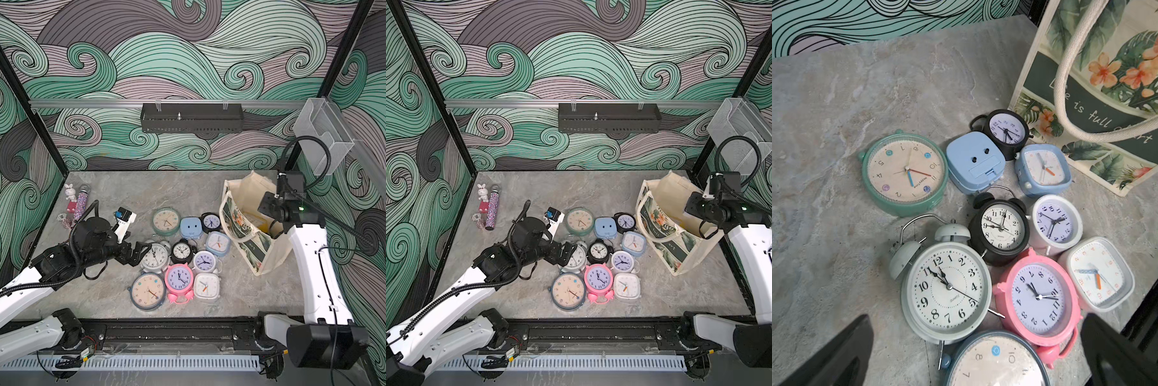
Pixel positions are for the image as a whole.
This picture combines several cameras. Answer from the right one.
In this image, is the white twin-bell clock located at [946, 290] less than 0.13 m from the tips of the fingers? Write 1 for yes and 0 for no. 0
